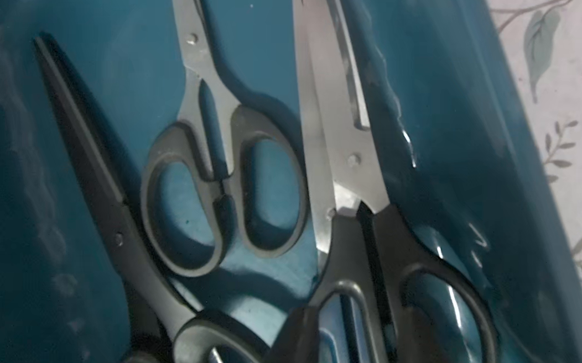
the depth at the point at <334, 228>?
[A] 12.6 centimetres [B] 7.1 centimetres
A

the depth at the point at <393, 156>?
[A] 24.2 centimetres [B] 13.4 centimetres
B

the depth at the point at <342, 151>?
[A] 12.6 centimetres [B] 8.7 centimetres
A

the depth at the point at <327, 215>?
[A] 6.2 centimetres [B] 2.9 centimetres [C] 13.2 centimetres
C

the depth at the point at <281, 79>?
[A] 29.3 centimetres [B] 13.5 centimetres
B

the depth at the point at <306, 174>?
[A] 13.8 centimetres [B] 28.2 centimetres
A

